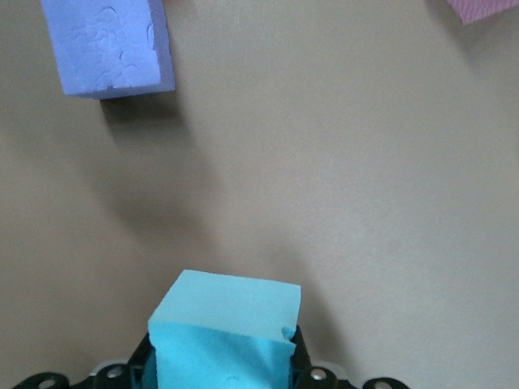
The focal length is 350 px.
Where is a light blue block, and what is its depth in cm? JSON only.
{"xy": [221, 330], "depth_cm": 12.9}
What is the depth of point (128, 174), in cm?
28.3
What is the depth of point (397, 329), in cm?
33.4
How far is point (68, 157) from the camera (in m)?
0.28
